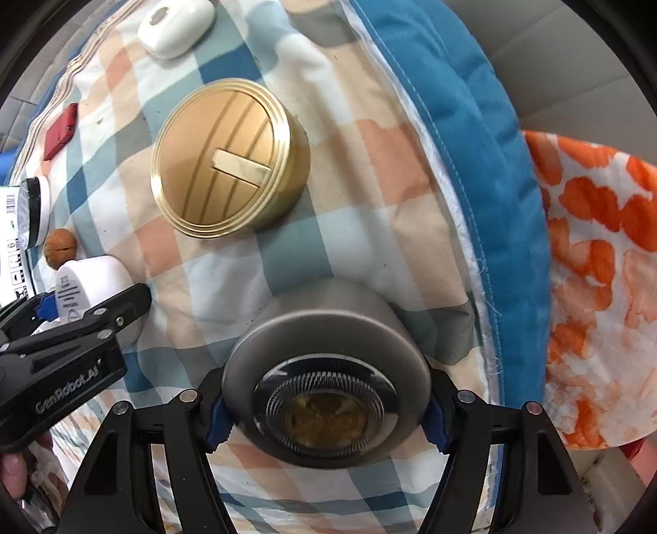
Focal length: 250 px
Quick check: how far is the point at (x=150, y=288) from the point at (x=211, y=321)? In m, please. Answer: about 0.058 meters
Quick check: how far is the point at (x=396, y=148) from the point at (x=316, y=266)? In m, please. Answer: about 0.073 meters
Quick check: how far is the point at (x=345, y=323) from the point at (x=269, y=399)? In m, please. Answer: about 0.035 meters
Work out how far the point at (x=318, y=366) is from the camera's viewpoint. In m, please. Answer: about 0.070 meters
